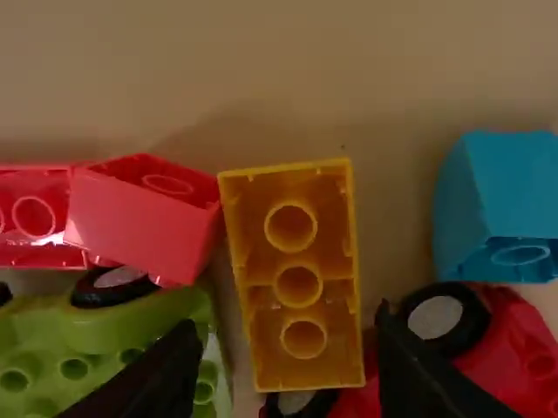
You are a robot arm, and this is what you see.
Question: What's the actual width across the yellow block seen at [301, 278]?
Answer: Roughly 3.2 cm.

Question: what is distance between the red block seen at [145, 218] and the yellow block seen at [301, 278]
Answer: Roughly 4.3 cm.

